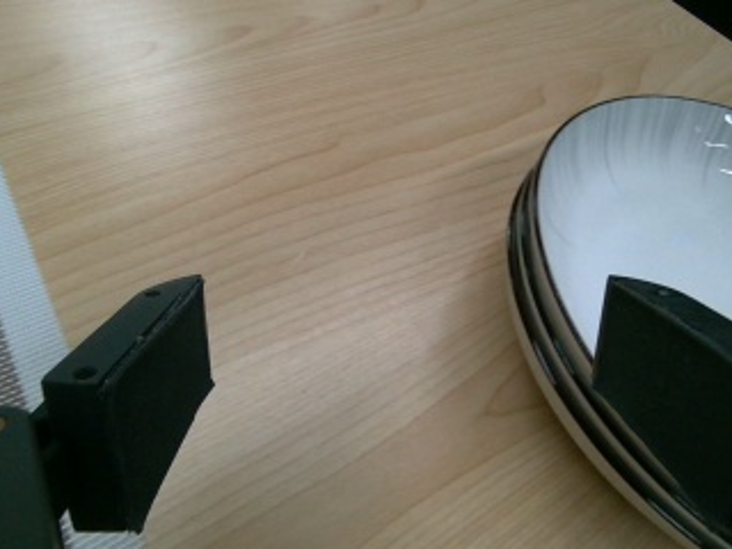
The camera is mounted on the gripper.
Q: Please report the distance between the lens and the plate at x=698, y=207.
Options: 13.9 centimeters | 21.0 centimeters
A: 21.0 centimeters
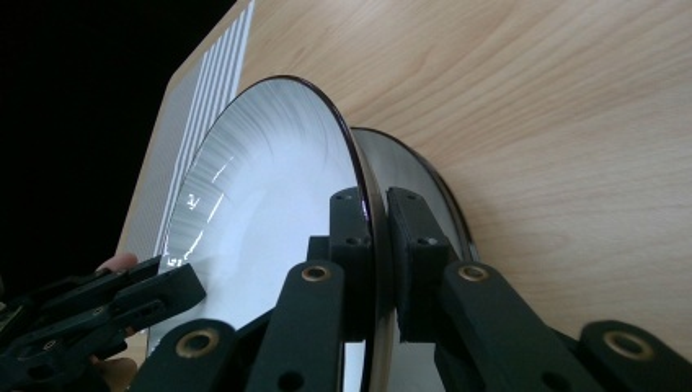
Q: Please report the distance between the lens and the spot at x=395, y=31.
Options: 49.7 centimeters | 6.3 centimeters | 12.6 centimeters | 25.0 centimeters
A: 25.0 centimeters
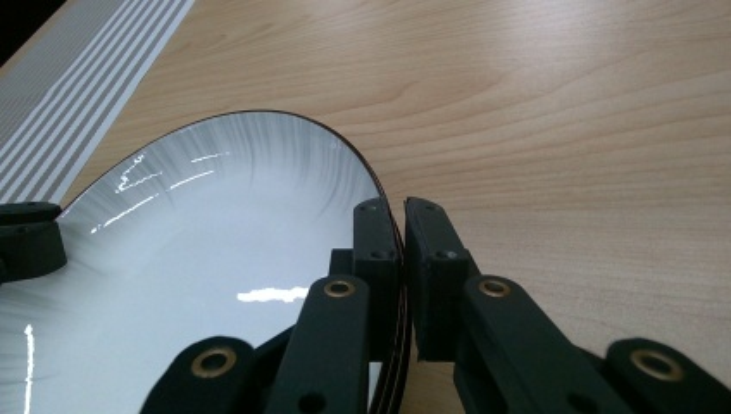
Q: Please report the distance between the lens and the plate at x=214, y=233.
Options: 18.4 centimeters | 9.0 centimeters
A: 18.4 centimeters
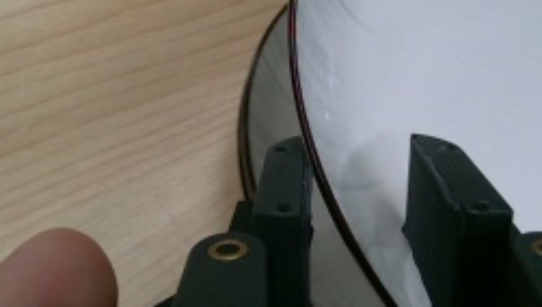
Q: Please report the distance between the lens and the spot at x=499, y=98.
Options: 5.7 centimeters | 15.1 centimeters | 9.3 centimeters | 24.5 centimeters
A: 15.1 centimeters
